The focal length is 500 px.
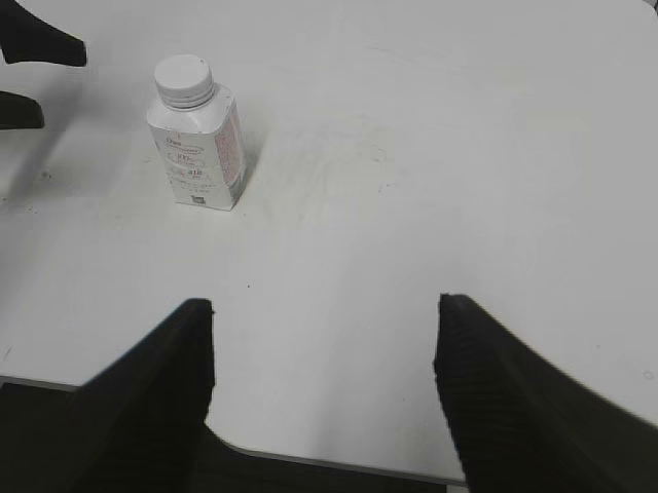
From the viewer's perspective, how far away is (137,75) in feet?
1.80

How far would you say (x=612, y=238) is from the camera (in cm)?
41.5

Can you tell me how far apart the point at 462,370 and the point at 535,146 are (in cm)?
42.6

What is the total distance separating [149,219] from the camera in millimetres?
432

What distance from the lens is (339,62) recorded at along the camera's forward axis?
0.56 m

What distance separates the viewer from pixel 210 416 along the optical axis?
33.3cm

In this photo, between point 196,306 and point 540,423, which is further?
point 196,306

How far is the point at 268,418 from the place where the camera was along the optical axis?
0.33 metres

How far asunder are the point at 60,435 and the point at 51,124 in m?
0.52

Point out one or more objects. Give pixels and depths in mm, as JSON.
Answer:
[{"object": "bottle", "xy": [200, 139], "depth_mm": 368}]

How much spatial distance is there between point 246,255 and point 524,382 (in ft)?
1.12

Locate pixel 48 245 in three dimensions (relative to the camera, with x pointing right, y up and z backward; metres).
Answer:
(-0.231, -0.015, -0.417)

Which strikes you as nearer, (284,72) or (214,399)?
(214,399)

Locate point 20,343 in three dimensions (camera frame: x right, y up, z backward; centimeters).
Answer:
(-22.3, -8.3, -36.5)

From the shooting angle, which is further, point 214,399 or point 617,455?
point 214,399

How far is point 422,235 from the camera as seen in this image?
1.376 feet

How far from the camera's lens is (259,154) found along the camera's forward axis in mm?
477

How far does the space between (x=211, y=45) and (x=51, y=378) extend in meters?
0.39
